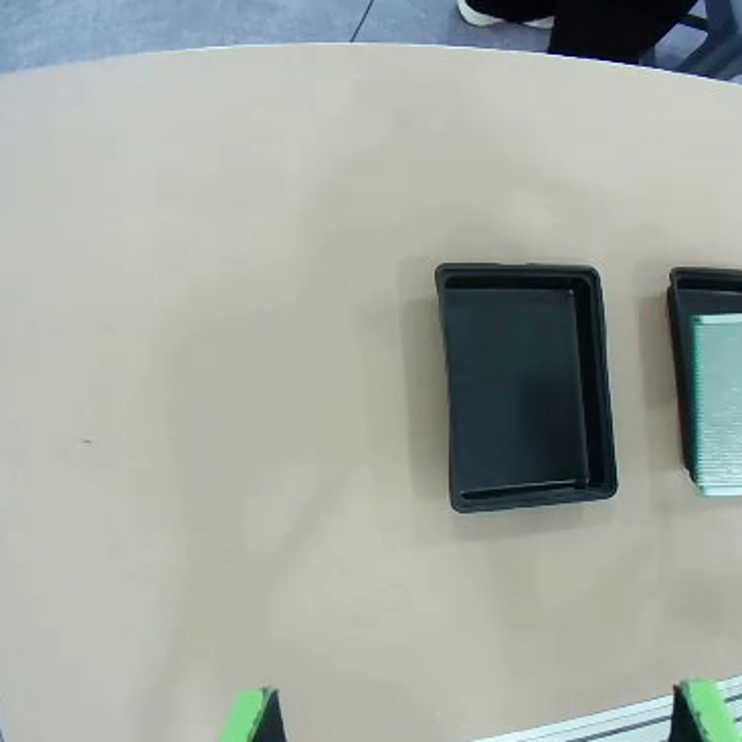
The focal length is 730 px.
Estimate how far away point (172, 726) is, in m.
0.509
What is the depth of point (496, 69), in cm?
58.0
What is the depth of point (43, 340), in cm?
47.7
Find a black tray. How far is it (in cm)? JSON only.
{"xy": [524, 336], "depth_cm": 59.0}
